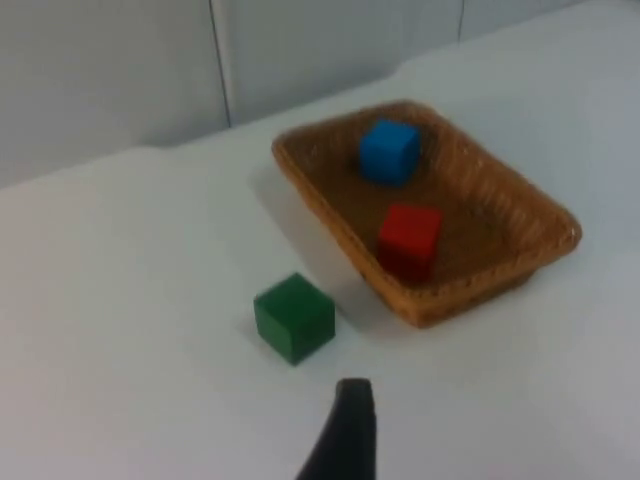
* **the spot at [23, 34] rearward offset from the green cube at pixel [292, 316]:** 133 mm.
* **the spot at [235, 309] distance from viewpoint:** 567 mm.
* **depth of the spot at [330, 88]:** 891 mm.
